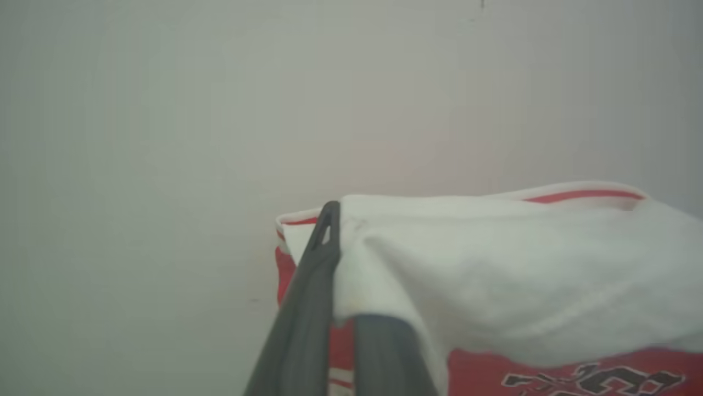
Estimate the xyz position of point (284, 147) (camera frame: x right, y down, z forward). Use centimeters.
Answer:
(-7.5, -4.5, 30.7)

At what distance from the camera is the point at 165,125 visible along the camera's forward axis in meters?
0.291

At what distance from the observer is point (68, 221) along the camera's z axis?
30.3 cm

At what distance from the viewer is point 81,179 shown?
293 millimetres

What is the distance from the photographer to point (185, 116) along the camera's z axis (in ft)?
0.954

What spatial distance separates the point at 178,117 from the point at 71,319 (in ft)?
1.024

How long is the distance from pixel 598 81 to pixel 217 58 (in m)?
0.439

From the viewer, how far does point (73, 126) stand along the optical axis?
0.280m

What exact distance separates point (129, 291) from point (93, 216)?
10.4 cm

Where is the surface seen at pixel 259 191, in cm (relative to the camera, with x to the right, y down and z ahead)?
(-10.6, 0.6, 31.6)

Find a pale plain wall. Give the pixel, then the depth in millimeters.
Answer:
(165, 138), 294 millimeters

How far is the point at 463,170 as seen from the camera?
0.329m

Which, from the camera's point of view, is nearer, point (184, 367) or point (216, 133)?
point (216, 133)

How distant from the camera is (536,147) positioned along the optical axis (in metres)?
0.330

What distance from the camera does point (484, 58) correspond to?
304 millimetres

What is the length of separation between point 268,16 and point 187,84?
0.112m
